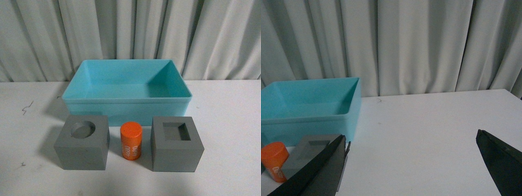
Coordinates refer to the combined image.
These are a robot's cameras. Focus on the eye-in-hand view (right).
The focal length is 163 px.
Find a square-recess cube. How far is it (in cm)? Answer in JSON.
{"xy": [307, 150], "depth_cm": 34.9}
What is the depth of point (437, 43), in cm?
57.1
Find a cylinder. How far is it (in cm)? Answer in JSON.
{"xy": [274, 160], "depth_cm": 32.9}
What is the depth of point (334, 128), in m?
0.418
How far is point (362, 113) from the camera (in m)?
0.574
